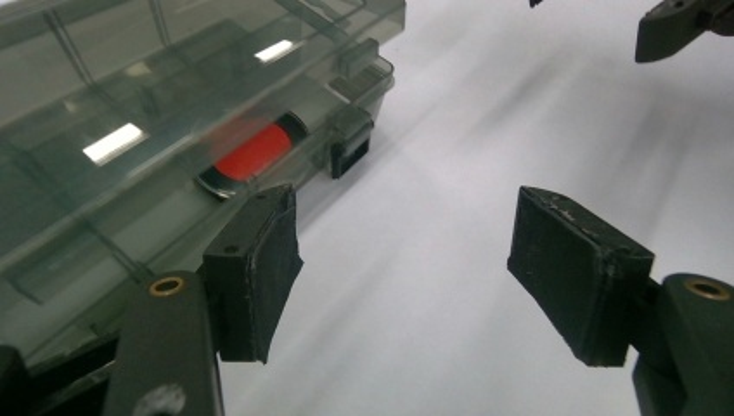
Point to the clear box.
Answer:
(111,144)

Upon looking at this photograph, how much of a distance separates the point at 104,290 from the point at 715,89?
0.449m

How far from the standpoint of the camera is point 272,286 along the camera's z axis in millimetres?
84

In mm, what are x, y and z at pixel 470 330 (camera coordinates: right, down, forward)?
(48, 56, 174)

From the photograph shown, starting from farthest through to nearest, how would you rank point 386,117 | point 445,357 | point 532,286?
point 386,117 > point 445,357 > point 532,286

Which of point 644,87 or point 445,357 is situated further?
point 644,87

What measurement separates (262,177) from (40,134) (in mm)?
126

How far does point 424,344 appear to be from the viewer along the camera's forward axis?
0.547ft

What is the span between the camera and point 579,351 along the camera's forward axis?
0.076m

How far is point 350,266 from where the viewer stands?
17.9 cm

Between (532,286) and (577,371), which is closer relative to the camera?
(532,286)

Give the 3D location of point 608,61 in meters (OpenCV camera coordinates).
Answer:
(0.198, -0.121, 0.306)

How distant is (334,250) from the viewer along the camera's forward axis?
182 mm

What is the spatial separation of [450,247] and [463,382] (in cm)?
6.4

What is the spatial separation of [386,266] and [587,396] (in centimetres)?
10.7

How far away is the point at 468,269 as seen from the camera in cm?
18.9

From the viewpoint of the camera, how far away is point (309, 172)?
18.6cm

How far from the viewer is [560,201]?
0.291 feet
